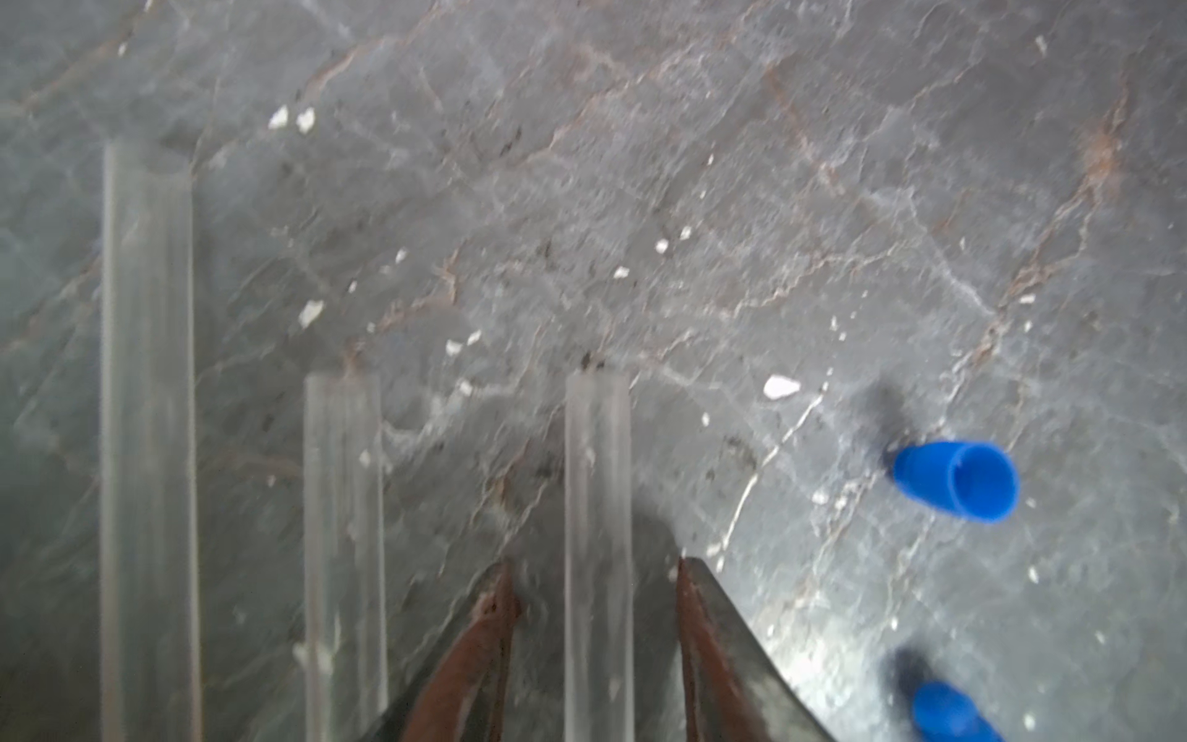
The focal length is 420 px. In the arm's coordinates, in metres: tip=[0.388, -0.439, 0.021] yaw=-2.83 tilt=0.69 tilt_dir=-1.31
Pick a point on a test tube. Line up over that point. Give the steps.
Test tube: at (599, 645)
Going straight down, the gripper lands at: (592, 585)
Offset right in the image ~ 0.002 m
Offset up in the image ~ -0.012 m
Image right, in the arm's axes = (cos(yaw), sin(yaw)) = (cos(-2.83), sin(-2.83)) = (-0.952, -0.307)
Image up, in the arm's axes = (-sin(yaw), cos(yaw)) = (0.307, -0.952)
Move = offset right * image right + offset up * image up = 0.002 * (-0.952, -0.307) + (-0.012) * (0.307, -0.952) = (-0.006, 0.011) m
Target = tip + move = (0.388, -0.439) + (-0.006, 0.011) = (0.382, -0.428) m
Length of the move = sqrt((-0.006)**2 + 0.011**2) = 0.013 m
Already lined up (within 0.02 m)? 0.013 < 0.02, so yes
